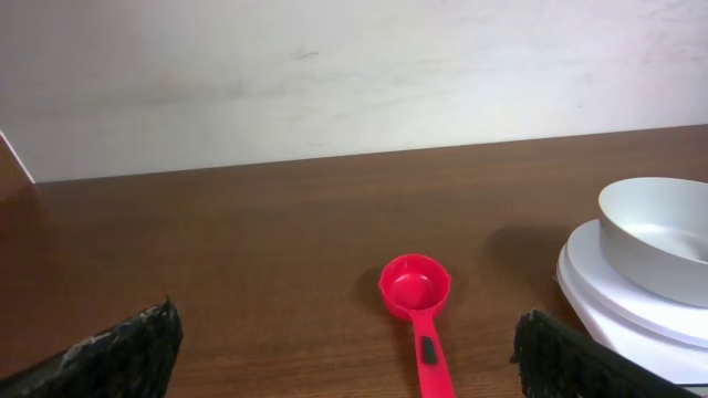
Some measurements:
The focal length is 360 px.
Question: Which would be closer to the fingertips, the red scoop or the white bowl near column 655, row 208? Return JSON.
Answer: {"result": "red scoop"}

